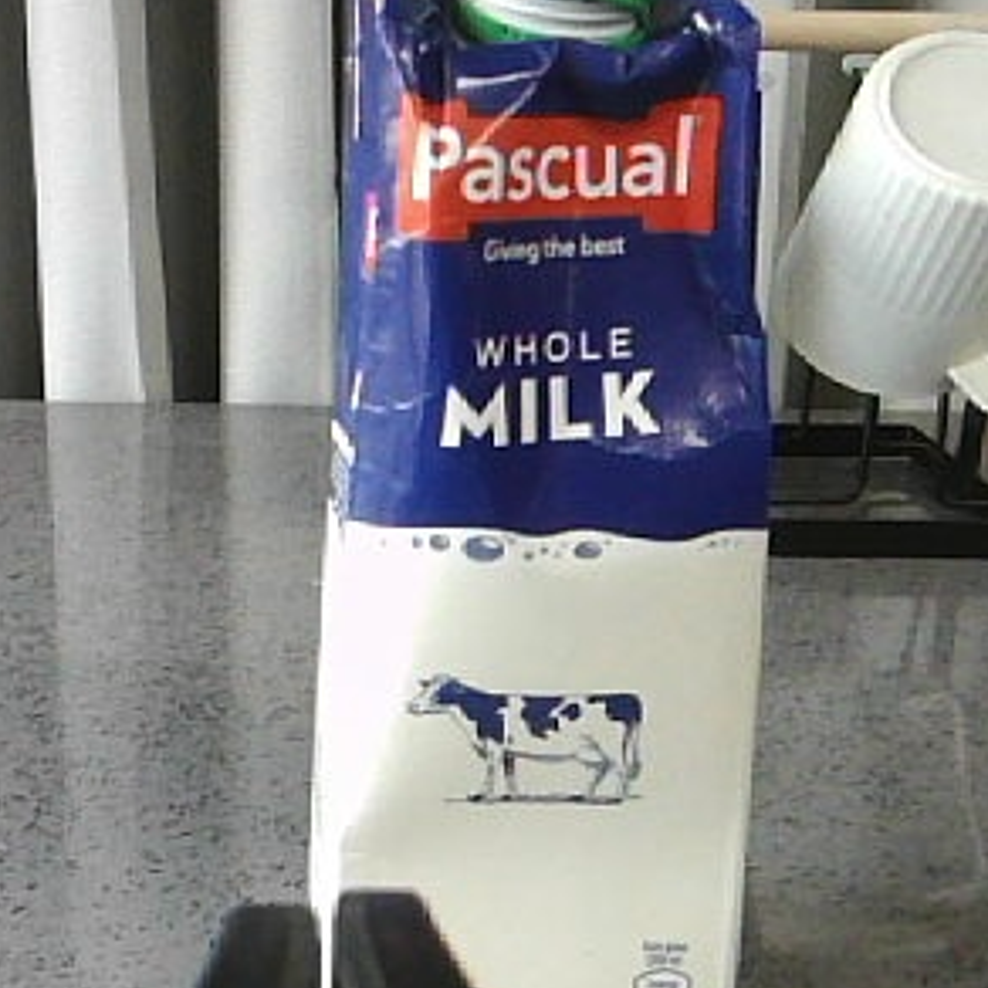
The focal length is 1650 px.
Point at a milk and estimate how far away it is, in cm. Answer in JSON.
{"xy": [549, 499], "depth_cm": 26.0}
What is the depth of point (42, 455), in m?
0.684
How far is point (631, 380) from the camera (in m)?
0.257
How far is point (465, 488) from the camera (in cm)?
25.9
